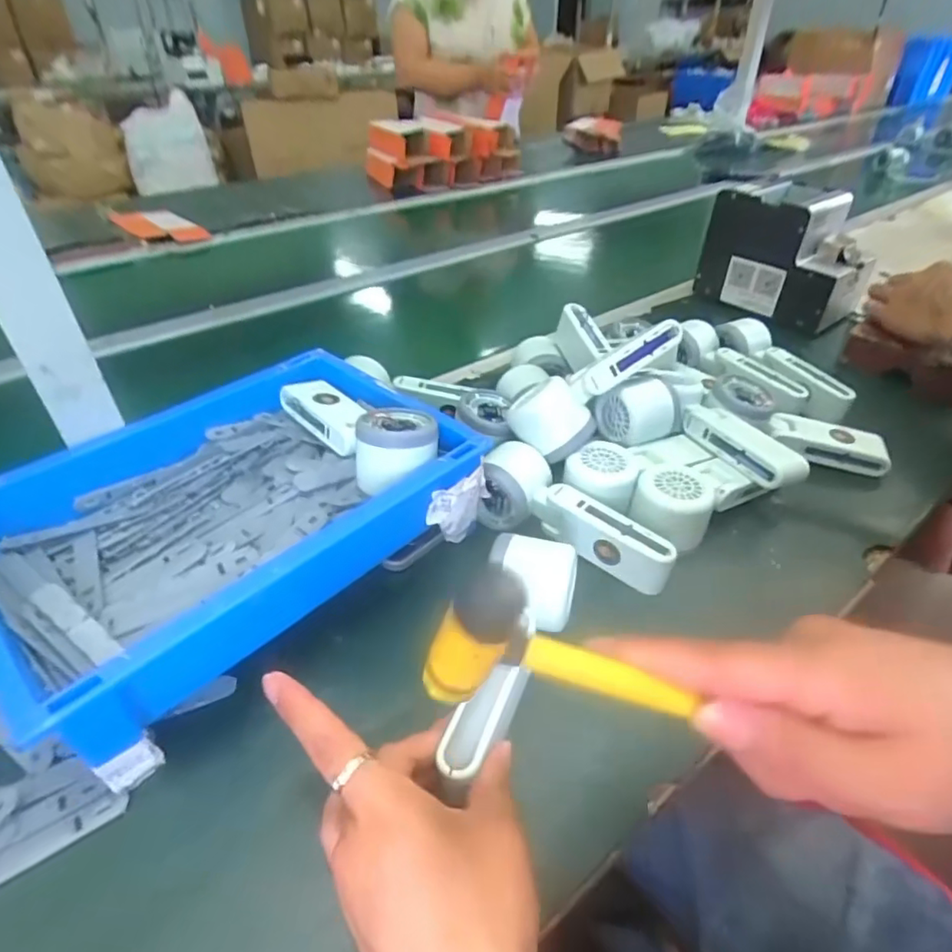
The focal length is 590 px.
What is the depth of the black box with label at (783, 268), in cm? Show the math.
Edges: (698, 262), (873, 262)
Actual span ≈ 23.8 cm
Span in the image = 873 - 698 = 175 px
Depth = focal length × actual span / span in the image = 590 × 23.8 / 175 = 80.2 cm
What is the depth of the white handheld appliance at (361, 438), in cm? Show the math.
Edges: (291, 384), (389, 487)
Actual span ≈ 11.0 cm
Span in the image = √((389 - 291)² + (487 - 384)²) = 142 px
Depth = focal length × actual span / span in the image = 590 × 11.0 / 142 = 45.7 cm
